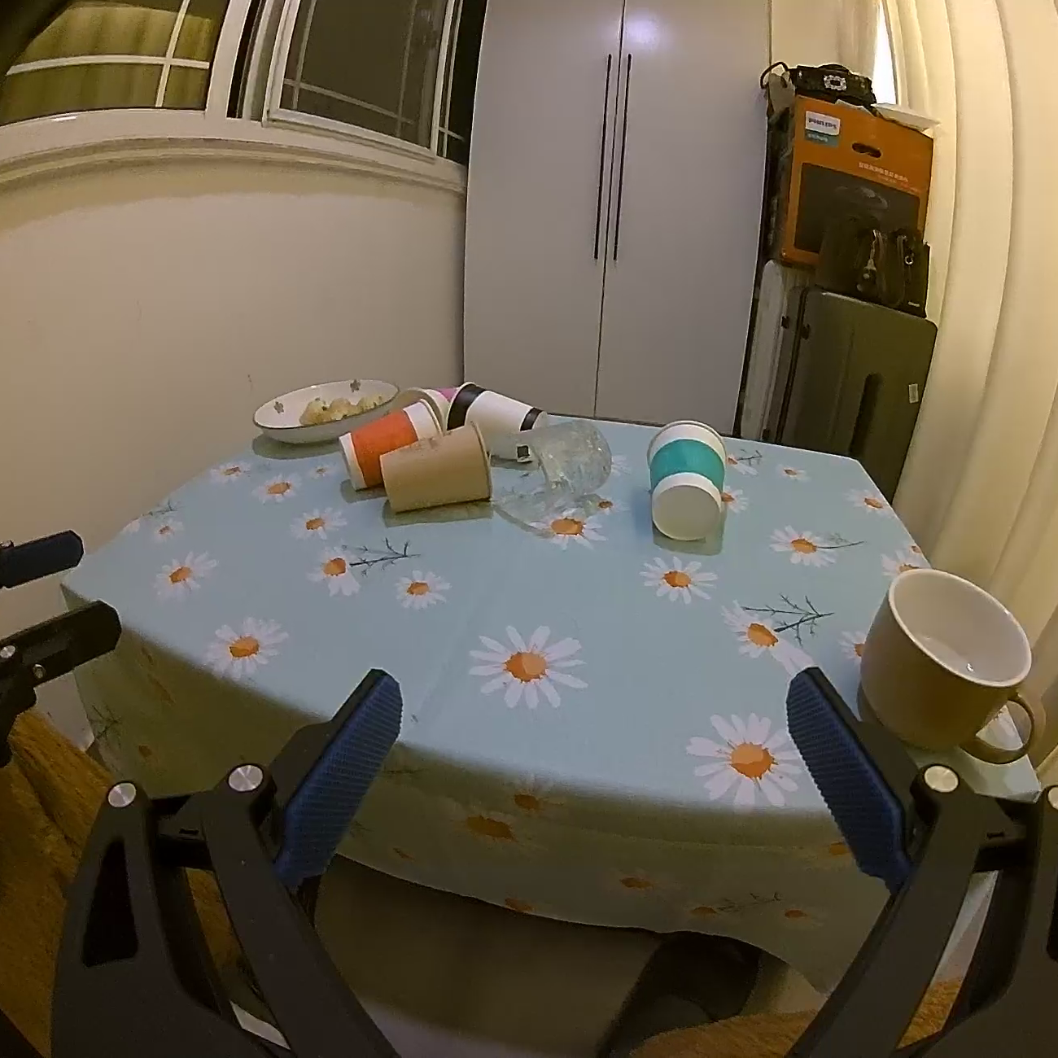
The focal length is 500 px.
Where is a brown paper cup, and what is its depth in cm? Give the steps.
Position in the image: (436, 478)
Endpoints: (431, 437), (441, 507)
Size in the image = √((441 - 431)² + (507 - 437)²) = 71 px
Actual size ≈ 6.0 cm
Depth = focal length · actual size / size in the image = 500 · 6.0 / 71 = 42.3 cm
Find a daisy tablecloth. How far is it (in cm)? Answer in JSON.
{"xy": [597, 587], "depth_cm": 34.5}
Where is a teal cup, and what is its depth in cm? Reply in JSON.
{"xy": [684, 481], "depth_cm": 37.5}
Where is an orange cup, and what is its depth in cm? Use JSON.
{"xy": [382, 446], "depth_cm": 42.3}
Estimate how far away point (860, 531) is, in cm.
43.4
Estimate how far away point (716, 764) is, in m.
0.223
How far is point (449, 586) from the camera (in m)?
0.333
